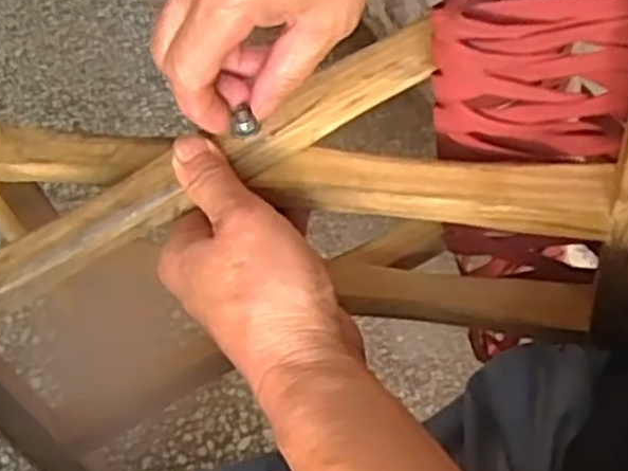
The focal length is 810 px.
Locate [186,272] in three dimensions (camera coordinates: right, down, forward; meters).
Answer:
(-0.055, 0.016, 0.349)

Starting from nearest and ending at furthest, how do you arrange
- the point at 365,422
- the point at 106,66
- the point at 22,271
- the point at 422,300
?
the point at 365,422 < the point at 22,271 < the point at 422,300 < the point at 106,66

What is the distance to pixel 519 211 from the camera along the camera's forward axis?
361 millimetres

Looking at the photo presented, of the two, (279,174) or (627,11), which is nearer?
(627,11)

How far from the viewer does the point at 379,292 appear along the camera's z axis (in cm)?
45.9

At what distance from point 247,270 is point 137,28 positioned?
0.915 m

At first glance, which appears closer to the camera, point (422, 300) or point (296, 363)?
point (296, 363)

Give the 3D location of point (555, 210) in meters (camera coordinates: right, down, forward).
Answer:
(0.103, -0.011, 0.359)

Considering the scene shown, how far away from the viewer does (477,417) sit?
1.188ft

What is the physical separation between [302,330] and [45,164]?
188 millimetres

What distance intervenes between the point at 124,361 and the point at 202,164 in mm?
547

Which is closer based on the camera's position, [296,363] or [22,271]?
[296,363]

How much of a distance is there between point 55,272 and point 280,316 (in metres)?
0.119

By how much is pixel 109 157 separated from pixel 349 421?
0.672 feet

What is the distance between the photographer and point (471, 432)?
1.169 ft

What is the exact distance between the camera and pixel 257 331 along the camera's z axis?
32.4 cm

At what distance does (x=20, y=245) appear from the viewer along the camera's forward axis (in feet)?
1.223

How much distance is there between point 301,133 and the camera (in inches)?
15.26

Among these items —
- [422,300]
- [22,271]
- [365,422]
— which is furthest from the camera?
[422,300]

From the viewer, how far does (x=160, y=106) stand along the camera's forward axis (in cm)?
108.2

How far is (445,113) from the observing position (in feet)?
1.235

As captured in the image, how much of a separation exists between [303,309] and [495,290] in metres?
0.159

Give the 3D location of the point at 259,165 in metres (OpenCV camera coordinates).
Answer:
(-0.027, -0.033, 0.390)
